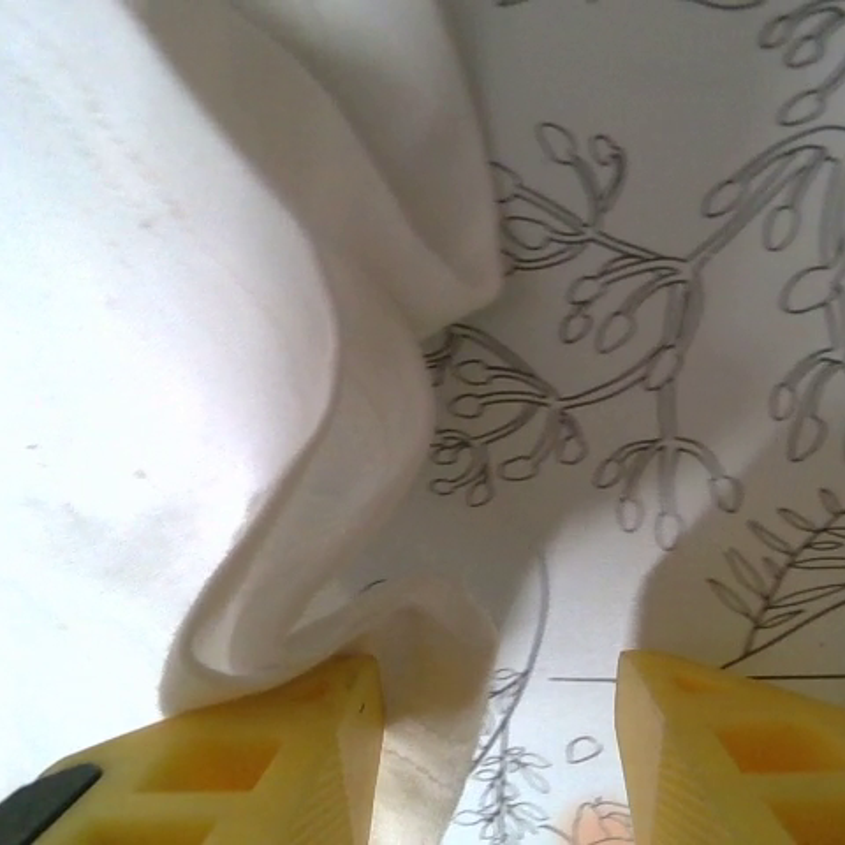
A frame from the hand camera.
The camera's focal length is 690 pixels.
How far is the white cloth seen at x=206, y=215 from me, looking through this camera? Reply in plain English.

Somewhere near 9.3cm.

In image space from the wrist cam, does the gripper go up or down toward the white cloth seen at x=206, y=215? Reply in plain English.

The answer is up.

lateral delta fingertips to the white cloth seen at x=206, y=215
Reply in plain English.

Estimate: 4.0cm left.

